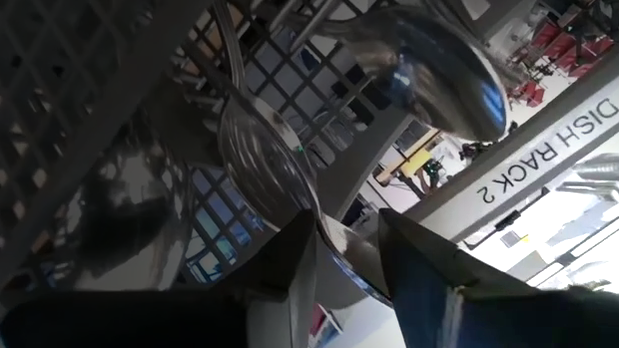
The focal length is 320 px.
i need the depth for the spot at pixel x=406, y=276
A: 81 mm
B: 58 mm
A

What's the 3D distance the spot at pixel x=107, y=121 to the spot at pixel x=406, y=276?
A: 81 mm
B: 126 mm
A

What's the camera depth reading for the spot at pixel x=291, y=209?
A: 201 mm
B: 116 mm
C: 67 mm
B

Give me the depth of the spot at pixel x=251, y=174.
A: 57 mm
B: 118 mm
B

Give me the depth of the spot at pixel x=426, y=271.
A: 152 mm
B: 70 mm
B

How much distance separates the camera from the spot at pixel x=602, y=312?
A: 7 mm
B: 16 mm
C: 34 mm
C

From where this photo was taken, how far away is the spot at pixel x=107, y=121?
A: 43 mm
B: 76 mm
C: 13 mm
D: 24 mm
B

